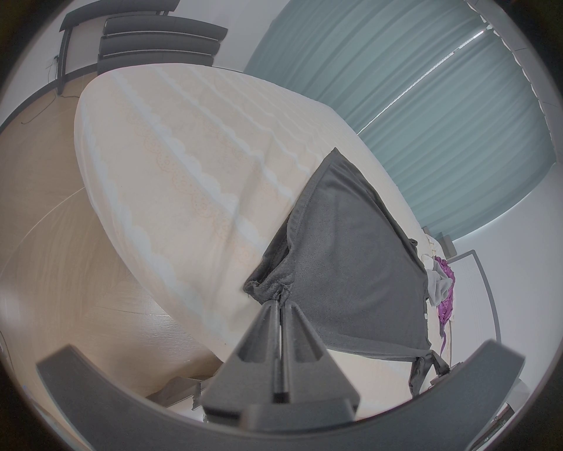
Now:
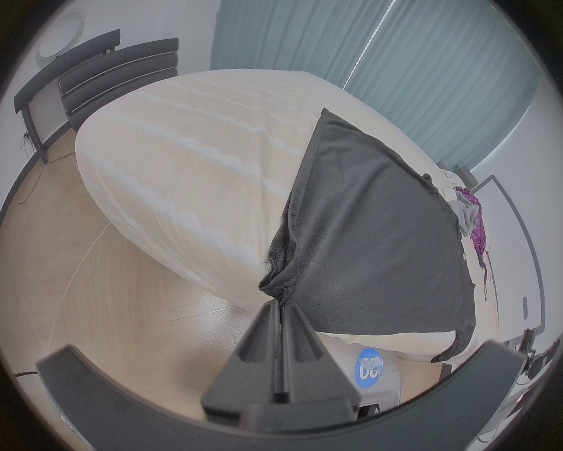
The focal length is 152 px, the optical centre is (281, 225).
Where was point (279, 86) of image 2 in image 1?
[298, 112]
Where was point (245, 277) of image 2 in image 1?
[185, 320]
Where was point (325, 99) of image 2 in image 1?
[336, 140]
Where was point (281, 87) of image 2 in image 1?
[300, 114]
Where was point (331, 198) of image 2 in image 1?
[306, 256]
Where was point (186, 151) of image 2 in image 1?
[166, 155]
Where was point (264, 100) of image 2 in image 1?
[276, 122]
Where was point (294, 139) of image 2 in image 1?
[289, 176]
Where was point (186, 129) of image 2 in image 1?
[178, 128]
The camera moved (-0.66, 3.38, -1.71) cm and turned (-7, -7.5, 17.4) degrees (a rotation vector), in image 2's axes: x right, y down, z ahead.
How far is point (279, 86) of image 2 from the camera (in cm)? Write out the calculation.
Same point in image 1: (298, 112)
Lens distortion: too large to triangulate
Estimated depth ≈ 36.7 cm
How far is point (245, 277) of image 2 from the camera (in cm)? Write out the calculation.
Same point in image 1: (185, 320)
Lens distortion: too large to triangulate
Estimated depth ≈ 13.3 cm
